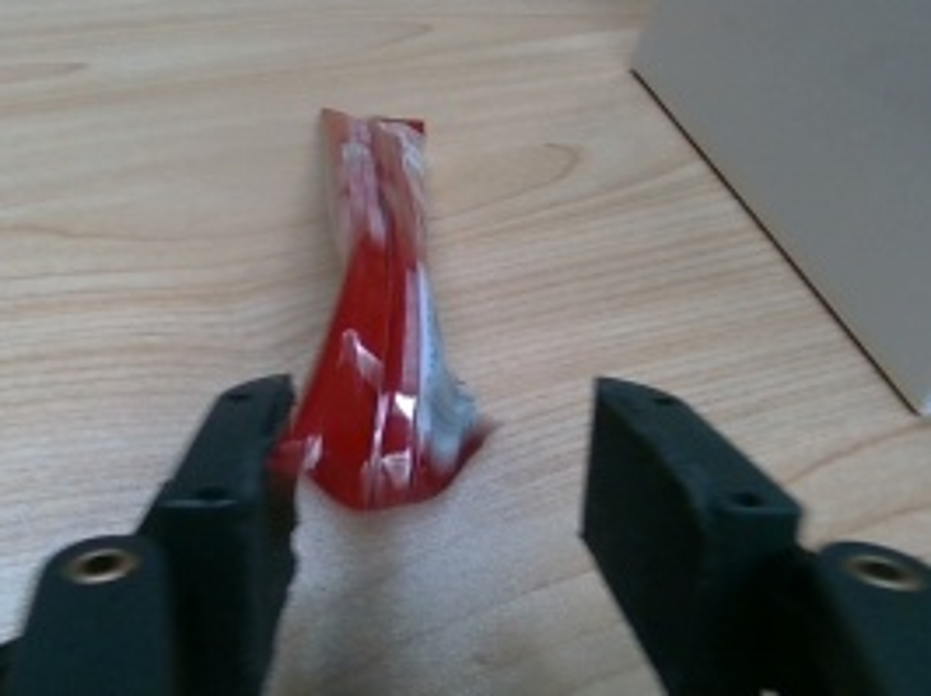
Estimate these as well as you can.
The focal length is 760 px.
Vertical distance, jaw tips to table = 2.3 centimetres.
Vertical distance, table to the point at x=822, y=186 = 1.9 centimetres.
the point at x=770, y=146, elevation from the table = 1.7 centimetres.
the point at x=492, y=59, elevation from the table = 0.0 centimetres.
